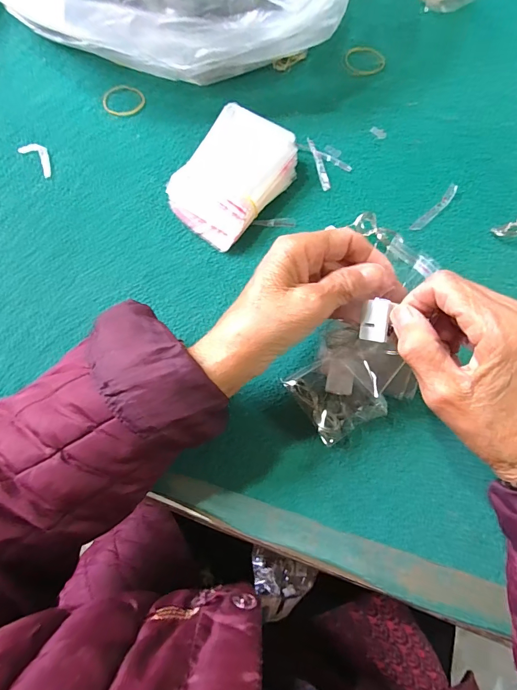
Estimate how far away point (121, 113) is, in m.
0.403
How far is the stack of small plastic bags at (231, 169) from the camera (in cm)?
34.5
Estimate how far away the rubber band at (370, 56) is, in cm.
41.9
